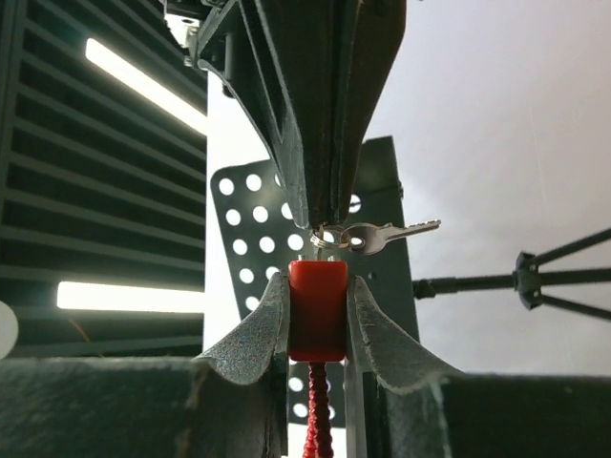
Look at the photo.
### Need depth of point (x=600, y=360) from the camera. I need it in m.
0.596 m.

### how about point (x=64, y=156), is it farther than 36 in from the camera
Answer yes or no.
Yes.

